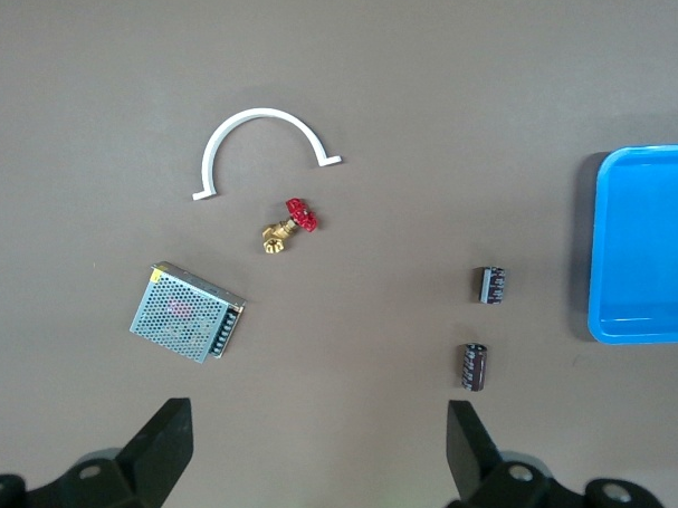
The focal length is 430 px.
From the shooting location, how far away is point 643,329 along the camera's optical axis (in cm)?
58.6

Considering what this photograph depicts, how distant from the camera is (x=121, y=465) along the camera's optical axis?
11.3 cm

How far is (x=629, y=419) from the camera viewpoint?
63.2 centimetres

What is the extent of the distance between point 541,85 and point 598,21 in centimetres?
10.0

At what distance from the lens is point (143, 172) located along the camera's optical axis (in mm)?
589

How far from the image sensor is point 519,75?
0.554 metres

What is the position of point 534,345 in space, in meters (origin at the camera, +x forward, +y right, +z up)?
(0.617, 0.283, -0.133)

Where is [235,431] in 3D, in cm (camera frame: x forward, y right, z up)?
(65.4, -15.8, -27.0)

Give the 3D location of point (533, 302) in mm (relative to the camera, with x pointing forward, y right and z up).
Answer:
(606, 276, -68)

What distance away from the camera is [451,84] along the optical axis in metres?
0.558

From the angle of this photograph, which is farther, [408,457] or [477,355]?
[408,457]

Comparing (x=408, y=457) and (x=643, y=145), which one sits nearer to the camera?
(x=643, y=145)

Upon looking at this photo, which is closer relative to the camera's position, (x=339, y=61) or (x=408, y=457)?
(x=339, y=61)

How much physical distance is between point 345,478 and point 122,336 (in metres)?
0.399

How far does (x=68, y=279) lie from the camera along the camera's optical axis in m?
0.618

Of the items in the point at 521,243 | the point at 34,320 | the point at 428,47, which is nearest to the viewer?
the point at 428,47

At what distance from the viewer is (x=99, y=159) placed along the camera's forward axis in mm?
587

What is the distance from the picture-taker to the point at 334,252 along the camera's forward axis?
601mm

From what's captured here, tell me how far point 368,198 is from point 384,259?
88mm

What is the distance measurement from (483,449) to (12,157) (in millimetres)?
699

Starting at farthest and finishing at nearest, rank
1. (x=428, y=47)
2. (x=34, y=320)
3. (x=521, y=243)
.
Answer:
(x=34, y=320), (x=521, y=243), (x=428, y=47)

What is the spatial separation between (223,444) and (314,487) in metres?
0.156

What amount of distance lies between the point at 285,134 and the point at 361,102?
0.108m
